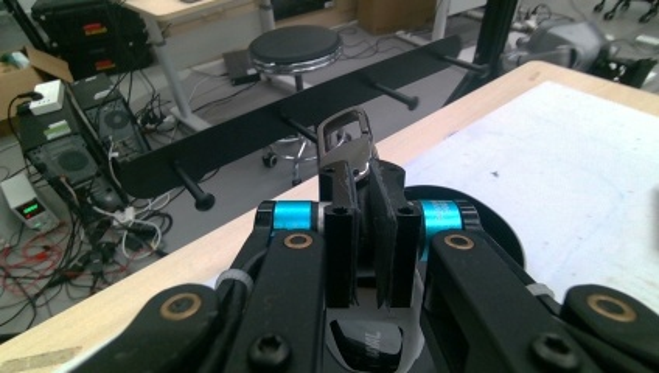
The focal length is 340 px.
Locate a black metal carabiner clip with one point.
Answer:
(345, 140)

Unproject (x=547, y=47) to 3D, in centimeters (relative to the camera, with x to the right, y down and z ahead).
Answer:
(99.4, -63.5, 152.5)

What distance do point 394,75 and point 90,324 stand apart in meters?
0.36

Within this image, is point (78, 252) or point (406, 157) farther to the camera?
point (78, 252)

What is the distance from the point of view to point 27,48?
2102 mm

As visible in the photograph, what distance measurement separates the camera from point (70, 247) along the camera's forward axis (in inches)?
49.03

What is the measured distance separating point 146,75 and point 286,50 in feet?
5.53

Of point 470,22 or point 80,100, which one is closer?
point 80,100

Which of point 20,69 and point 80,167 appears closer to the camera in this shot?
point 80,167

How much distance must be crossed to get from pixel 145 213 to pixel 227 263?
121.0 centimetres

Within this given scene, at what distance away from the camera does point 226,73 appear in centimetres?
226.5

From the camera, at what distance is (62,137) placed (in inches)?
45.01

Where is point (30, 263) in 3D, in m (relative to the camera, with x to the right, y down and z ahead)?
(-1.115, 0.286, 1.246)

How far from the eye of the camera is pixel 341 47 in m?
1.12

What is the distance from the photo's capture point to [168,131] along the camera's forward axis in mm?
1763

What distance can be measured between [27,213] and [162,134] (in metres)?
0.66

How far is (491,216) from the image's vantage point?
1.110ft

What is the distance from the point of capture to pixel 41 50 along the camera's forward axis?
7.189 ft
